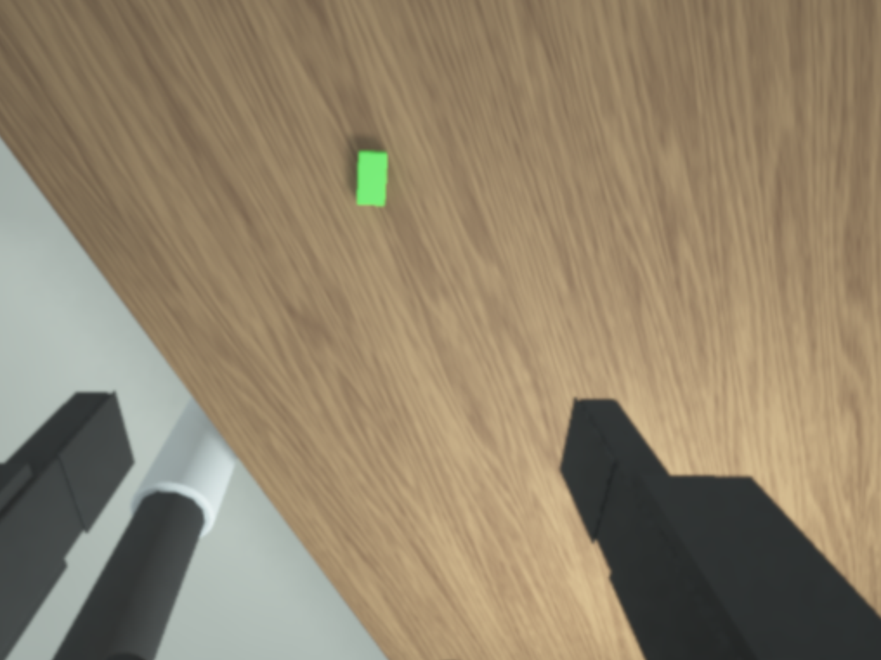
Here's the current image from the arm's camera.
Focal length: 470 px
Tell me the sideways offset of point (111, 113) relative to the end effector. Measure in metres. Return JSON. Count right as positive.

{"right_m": -0.202}

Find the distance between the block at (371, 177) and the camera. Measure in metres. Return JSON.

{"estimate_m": 0.373}

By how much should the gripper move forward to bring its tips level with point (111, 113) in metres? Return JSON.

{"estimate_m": 0.293}

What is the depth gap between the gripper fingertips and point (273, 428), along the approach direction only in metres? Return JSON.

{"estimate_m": 0.296}

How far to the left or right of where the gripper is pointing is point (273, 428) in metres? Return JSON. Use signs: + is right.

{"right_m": -0.106}

